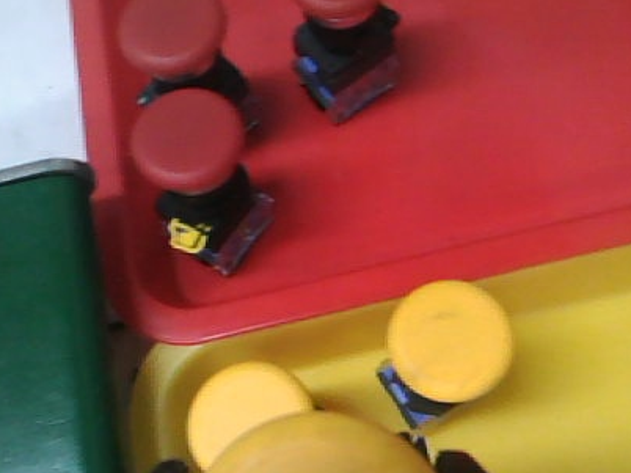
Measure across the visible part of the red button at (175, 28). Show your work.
Actual size ≈ 3.8 cm
Endpoints: (128, 5), (219, 50)
Size in pixels = √((219 − 128)² + (50 − 5)²) = 102 px
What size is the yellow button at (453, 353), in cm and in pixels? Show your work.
Actual size ≈ 3.7 cm
Endpoints: (430, 283), (469, 398)
Size in pixels = √((469 − 430)² + (398 − 283)²) = 121 px
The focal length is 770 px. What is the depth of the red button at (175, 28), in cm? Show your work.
Depth = focal length × actual size ÷ size in pixels = 770 × 3.8 ÷ 102 = 28.7 cm
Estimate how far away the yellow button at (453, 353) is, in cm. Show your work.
Depth = focal length × actual size ÷ size in pixels = 770 × 3.7 ÷ 121 = 23.5 cm
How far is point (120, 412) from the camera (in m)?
0.254
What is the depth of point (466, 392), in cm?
23.0
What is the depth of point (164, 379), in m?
0.285
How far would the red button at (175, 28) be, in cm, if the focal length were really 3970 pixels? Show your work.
Depth = focal length × actual size ÷ size in pixels = 3970 × 3.8 ÷ 102 = 147.9 cm
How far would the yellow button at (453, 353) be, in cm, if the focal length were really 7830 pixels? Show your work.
Depth = focal length × actual size ÷ size in pixels = 7830 × 3.7 ÷ 121 = 239.4 cm
